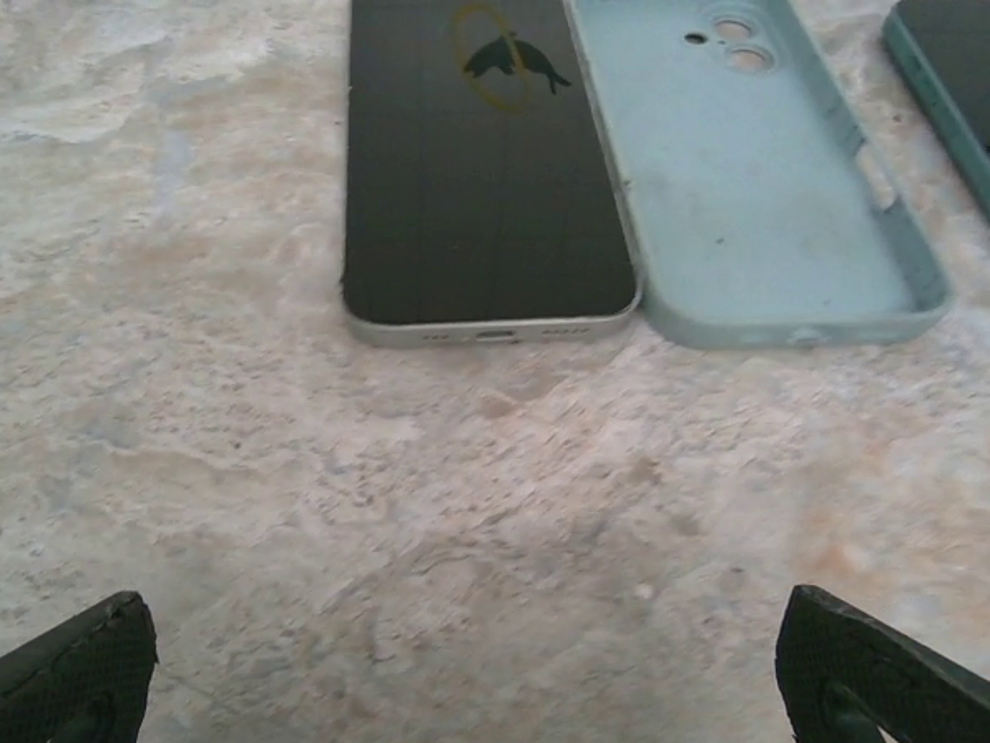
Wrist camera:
From the fingertips, the distance to the pale blue case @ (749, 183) comes to 153 mm.
Relative to the jaws and in their own frame, the black phone is 5 mm right, 46 mm up and 107 mm forward.
